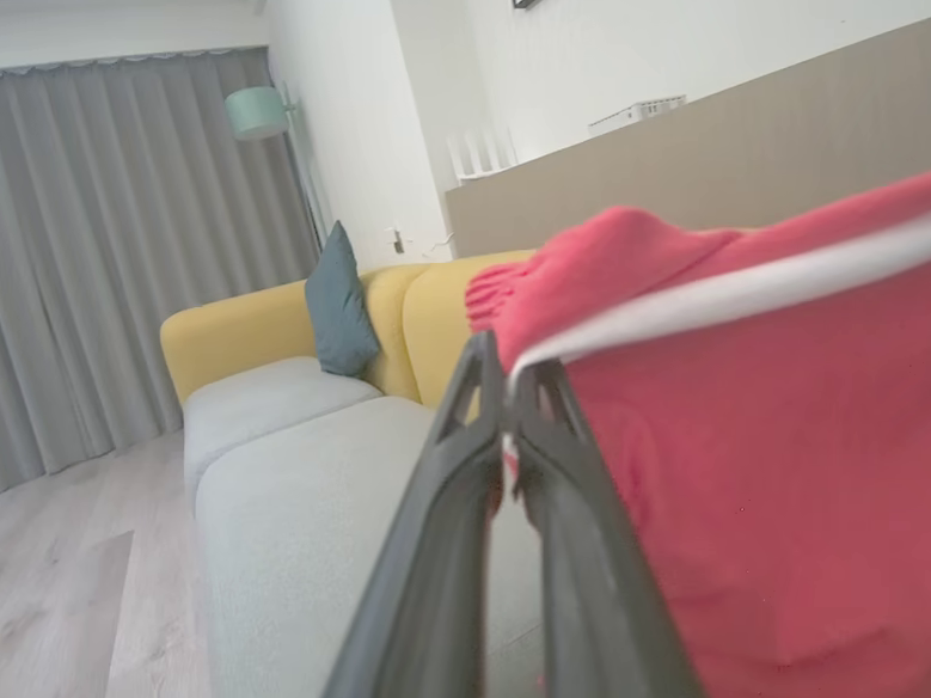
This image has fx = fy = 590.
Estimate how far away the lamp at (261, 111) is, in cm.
294.0
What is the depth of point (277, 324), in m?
2.694
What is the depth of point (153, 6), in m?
3.264
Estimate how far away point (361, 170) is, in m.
2.622
